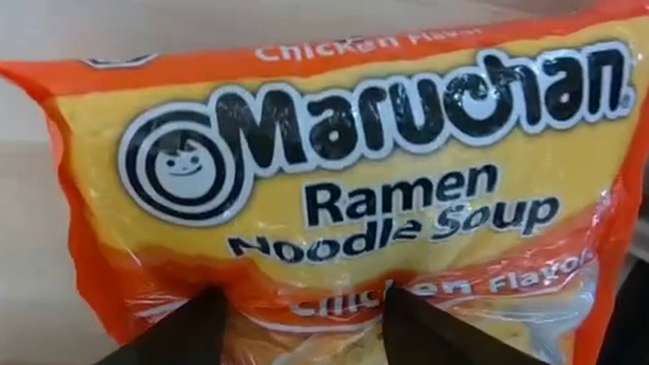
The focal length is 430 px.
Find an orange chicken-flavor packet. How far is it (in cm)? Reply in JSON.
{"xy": [366, 166], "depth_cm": 7.7}
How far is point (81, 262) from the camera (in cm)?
8.7
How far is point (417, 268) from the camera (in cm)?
9.4
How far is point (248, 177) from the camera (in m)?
0.08
